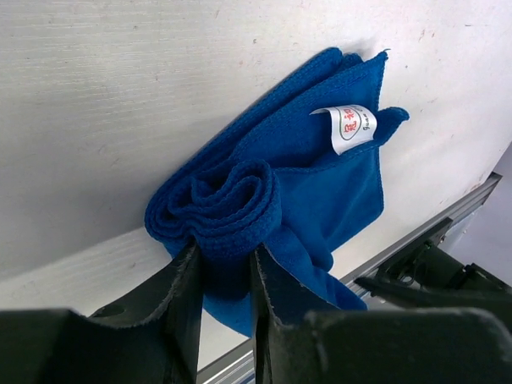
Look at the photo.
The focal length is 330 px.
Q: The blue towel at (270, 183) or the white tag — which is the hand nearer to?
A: the blue towel
